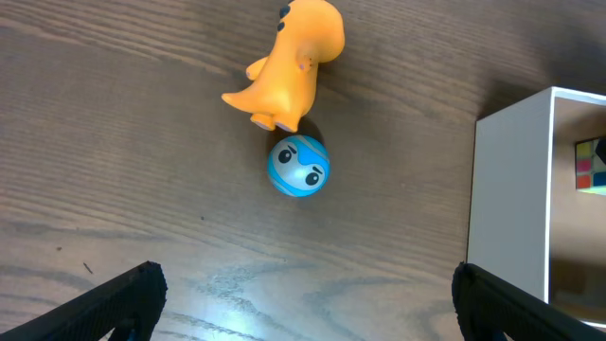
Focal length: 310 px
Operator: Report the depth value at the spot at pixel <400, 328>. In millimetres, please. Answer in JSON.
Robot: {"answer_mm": 314}
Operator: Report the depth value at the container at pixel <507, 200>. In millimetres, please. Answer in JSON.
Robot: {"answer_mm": 275}
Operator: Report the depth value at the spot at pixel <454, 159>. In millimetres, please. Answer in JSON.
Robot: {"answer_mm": 344}
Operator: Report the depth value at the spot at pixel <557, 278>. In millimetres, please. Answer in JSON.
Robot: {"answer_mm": 334}
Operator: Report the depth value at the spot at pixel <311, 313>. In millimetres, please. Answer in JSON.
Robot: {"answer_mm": 309}
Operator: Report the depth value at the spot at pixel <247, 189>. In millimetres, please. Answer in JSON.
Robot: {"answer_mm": 319}
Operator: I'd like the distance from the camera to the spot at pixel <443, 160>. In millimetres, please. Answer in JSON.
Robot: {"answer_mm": 343}
